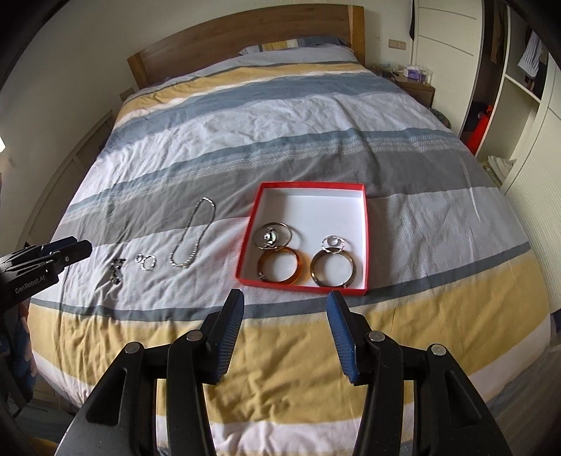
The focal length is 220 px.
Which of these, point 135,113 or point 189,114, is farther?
point 135,113

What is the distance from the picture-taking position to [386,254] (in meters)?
0.340

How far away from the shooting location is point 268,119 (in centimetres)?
63.6

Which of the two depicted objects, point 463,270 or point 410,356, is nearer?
point 410,356

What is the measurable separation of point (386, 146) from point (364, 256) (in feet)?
1.108

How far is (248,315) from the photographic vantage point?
0.324m

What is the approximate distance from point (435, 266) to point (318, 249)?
0.216m

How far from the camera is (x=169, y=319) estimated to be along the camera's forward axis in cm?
32.8

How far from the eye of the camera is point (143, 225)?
45.9cm

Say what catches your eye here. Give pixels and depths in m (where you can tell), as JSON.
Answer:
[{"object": "red box", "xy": [363, 232]}, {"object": "amber bangle", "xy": [299, 264]}, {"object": "dark bangle", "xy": [353, 270]}, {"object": "silver chain necklace", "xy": [192, 242]}, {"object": "thin silver hoop", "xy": [288, 232]}, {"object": "nightstand", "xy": [416, 86], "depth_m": 1.081}]

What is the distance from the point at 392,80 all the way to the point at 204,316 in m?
1.715

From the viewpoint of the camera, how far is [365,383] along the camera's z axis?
0.205 ft

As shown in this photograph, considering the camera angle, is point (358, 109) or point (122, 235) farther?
point (358, 109)

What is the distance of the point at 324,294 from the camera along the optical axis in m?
0.328

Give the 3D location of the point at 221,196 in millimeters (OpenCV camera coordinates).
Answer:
(-145, -97, 467)

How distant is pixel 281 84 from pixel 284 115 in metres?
0.384

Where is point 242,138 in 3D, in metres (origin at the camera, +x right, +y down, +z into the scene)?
(-0.130, -0.303, 0.590)

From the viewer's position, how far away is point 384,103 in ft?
2.095
